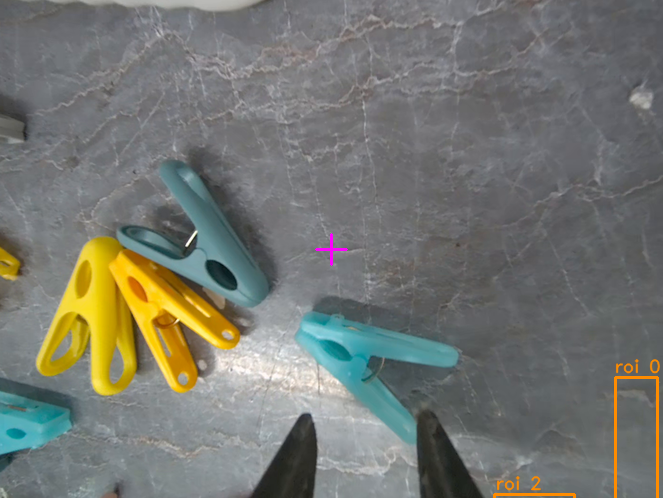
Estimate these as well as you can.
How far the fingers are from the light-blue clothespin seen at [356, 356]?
0.9 inches
